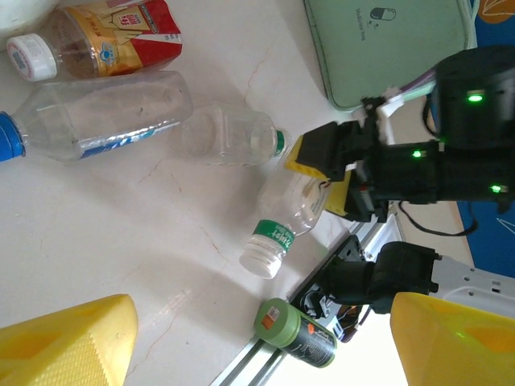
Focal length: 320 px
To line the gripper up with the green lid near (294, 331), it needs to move 1.5 inches right.
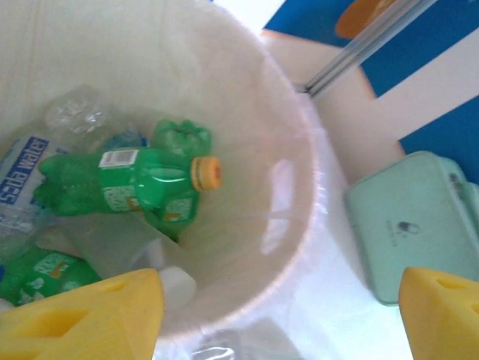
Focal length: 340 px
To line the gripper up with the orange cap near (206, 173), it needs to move 2.5 inches left.
